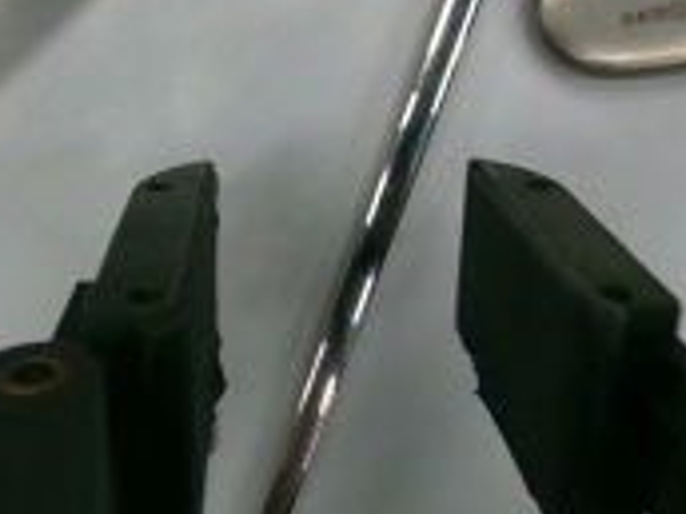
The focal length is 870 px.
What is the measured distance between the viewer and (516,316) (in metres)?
0.089

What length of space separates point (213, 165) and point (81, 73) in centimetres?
2.3

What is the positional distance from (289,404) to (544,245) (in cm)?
5.9

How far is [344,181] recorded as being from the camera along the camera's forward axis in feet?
0.413

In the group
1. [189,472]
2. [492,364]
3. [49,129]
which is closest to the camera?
[189,472]

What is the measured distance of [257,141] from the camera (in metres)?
0.123

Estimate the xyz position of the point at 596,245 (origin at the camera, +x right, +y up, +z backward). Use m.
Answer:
(0.024, 0.001, -0.084)

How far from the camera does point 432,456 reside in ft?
0.444

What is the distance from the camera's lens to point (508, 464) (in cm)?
13.7

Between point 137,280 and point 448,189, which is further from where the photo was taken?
point 448,189

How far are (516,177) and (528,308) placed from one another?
0.018 metres

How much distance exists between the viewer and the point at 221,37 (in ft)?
0.394

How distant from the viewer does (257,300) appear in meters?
0.128

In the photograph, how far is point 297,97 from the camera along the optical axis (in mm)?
123

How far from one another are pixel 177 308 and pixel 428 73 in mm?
66

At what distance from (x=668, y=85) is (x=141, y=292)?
0.089 metres

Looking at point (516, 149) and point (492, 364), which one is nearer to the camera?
point (492, 364)

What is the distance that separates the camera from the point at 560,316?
79mm

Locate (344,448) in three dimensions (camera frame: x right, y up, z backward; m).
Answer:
(0.000, -0.028, -0.134)

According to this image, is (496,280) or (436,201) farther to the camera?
(436,201)

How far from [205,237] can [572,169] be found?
0.062 metres

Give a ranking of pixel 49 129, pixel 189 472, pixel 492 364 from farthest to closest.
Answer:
1. pixel 49 129
2. pixel 492 364
3. pixel 189 472

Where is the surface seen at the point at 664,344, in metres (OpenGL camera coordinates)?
(0.026, -0.007, -0.074)
